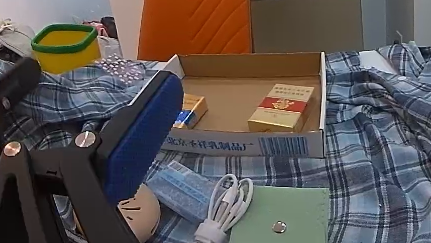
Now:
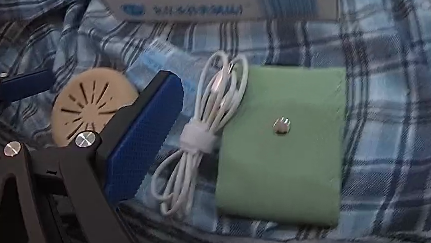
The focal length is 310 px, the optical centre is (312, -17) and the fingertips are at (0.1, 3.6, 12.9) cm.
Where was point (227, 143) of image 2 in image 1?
[234, 239]
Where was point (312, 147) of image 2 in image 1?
[303, 242]
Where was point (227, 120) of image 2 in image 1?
[235, 223]
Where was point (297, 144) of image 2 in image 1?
[292, 240]
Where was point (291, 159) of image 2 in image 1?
out of view
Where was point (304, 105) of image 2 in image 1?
[297, 213]
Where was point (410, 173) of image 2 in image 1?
out of view
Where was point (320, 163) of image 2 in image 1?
out of view
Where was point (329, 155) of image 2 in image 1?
out of view
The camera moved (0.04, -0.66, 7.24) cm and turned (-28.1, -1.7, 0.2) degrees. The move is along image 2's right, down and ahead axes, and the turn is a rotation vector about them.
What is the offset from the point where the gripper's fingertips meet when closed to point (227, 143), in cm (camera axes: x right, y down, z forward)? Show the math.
In image 1: (234, 239)
Lens distortion: too large to triangulate
Depth ≈ 15.8 cm
Right of the camera ≈ -4.9 cm
Down from the camera ≈ 9.3 cm
Offset = (right, down, depth) - fingertips = (-4.9, 9.3, 15.8) - (0.1, 3.6, 12.9) = (-5.0, 5.7, 2.9) cm
Between the fingers? no
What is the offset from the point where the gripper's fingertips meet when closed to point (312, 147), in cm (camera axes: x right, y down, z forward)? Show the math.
In image 1: (303, 242)
Lens distortion: too large to triangulate
Depth ≈ 15.4 cm
Right of the camera ≈ 0.0 cm
Down from the camera ≈ 9.1 cm
Offset = (right, down, depth) - fingertips = (0.0, 9.1, 15.4) - (0.1, 3.6, 12.9) = (-0.1, 5.5, 2.5) cm
Between the fingers? no
